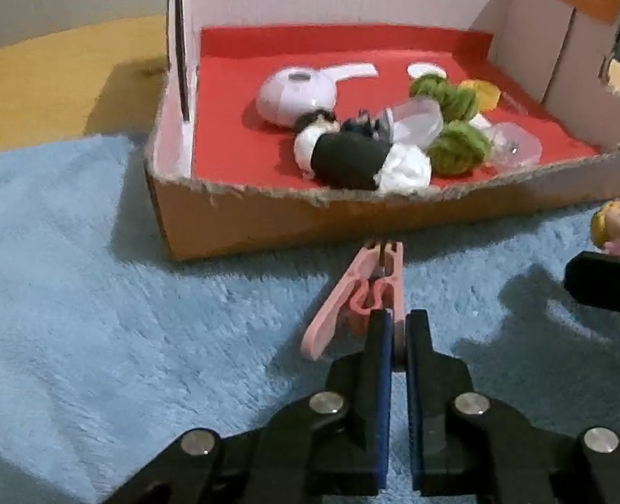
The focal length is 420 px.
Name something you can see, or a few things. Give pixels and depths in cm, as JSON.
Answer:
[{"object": "blue fleece mat", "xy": [54, 288], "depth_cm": 15.9}, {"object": "doll figurine", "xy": [614, 229], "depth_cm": 12.7}, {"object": "cardboard box", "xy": [328, 212], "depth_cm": 14.8}, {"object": "pink clothes peg", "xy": [359, 296], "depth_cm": 13.5}]

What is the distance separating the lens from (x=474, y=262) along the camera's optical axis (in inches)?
7.02

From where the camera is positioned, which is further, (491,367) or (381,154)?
(381,154)

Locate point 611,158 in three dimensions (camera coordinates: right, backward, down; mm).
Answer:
(135, -150, -41)

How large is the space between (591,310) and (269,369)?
0.14 meters

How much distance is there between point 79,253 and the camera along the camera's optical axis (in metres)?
0.17

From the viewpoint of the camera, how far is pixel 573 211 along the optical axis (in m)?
0.20

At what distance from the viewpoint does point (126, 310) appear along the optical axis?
0.16m

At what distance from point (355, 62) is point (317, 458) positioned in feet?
1.00

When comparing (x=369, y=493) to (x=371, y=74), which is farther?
(x=371, y=74)

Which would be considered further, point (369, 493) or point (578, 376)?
point (578, 376)

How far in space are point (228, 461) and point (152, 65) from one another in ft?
1.08

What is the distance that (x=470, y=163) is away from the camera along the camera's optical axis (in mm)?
199

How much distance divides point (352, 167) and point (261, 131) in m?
0.08

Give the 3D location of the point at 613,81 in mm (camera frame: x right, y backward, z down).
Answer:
(365, -382, -209)

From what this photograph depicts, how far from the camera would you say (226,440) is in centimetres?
7.8

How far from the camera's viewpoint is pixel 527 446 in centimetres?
6.2

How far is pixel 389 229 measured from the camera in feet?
0.57
